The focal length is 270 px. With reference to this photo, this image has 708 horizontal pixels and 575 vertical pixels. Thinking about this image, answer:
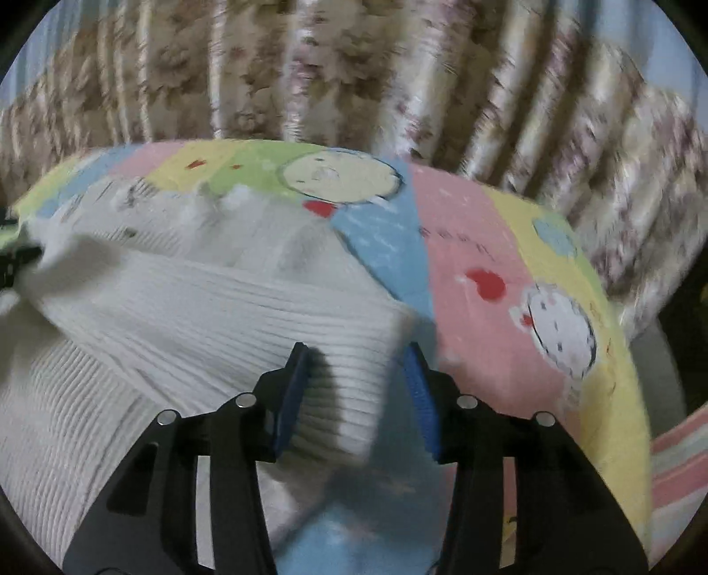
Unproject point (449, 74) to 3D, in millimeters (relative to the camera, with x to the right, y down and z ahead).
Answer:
(168, -370, 359)

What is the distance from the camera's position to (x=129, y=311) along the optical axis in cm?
12.7

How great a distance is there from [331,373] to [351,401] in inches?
0.64

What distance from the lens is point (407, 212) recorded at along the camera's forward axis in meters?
0.264

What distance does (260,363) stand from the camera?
12.3 centimetres

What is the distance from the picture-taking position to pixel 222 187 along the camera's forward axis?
25.5 cm

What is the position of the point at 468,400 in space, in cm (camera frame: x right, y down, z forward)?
(3.7, 3.8, 7.7)

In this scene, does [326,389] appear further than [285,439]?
Yes

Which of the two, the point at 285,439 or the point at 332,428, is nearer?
the point at 285,439

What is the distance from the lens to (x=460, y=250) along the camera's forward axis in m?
0.236

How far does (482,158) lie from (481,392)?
0.479 metres

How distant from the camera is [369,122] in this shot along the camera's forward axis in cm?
52.4

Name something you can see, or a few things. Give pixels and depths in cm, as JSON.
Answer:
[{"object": "quilt", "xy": [508, 283], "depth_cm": 21.7}, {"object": "sweater", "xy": [176, 301], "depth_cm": 13.8}, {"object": "sleeve cuff", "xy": [349, 398], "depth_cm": 11.6}]

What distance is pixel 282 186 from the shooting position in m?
0.267

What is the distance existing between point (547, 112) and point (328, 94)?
0.428 metres

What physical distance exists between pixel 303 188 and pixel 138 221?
17.4 cm

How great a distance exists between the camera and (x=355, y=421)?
11.0cm

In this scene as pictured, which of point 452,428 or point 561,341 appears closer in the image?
point 452,428
